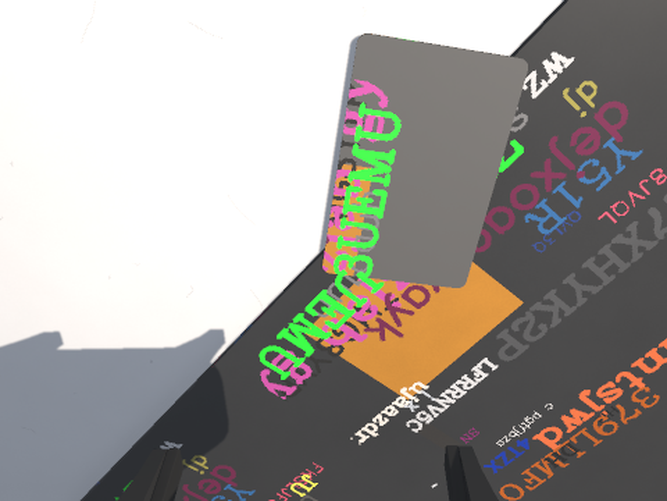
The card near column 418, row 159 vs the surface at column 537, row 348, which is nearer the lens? the card near column 418, row 159
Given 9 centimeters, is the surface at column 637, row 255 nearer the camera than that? no
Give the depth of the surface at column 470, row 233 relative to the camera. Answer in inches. 9.0 inches
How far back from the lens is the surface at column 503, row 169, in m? 0.217 meters
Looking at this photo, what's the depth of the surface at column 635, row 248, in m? 0.232 meters
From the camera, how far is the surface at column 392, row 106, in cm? 20.5 centimeters
